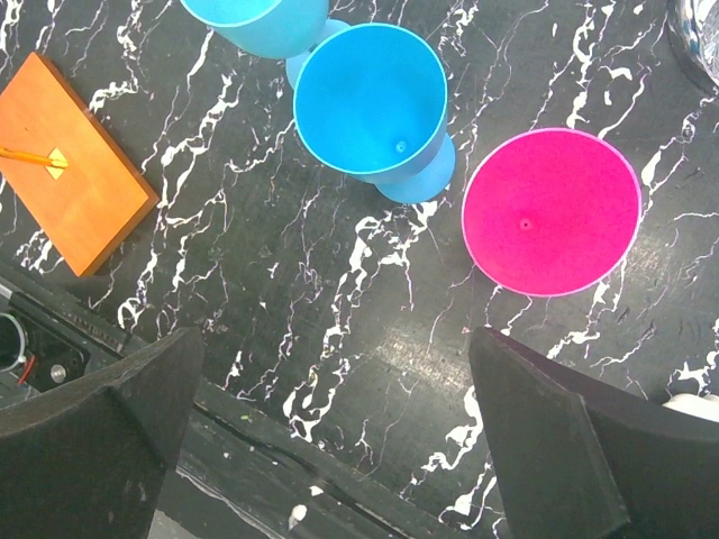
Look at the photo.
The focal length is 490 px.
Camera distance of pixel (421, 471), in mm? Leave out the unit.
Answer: 430
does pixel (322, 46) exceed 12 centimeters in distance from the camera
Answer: yes
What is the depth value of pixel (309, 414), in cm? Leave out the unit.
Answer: 45.4
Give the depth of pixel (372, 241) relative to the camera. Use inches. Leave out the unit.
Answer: 17.1
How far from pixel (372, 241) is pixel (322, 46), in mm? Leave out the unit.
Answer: 196
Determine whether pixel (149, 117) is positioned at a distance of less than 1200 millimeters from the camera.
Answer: yes
